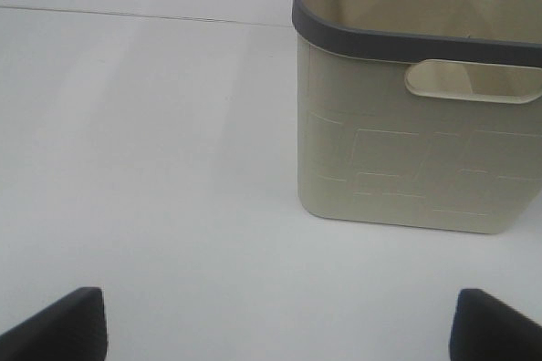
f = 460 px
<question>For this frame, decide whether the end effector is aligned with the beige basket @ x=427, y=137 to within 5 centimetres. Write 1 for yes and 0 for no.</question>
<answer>0</answer>
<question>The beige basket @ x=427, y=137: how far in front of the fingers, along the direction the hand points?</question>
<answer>Estimated 9.3 inches.</answer>
